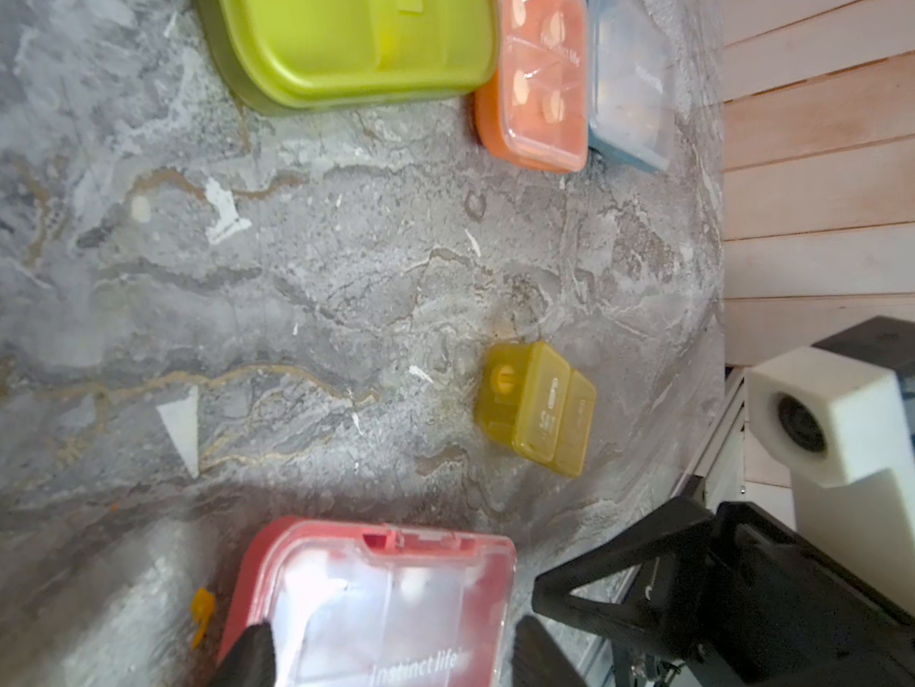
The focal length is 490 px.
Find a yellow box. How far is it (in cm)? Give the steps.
Position in the image: (534, 413)
Edges: (525, 457), (550, 346)
Size in the image = √((550 - 525)² + (457 - 346)²) = 114 px
True size ≈ 4.1 cm
Distance from the camera = focal length × true size / size in the image = 490 × 4.1 / 114 = 17.6 cm
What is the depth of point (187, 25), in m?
0.11
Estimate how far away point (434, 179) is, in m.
0.17
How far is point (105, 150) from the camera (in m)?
0.10
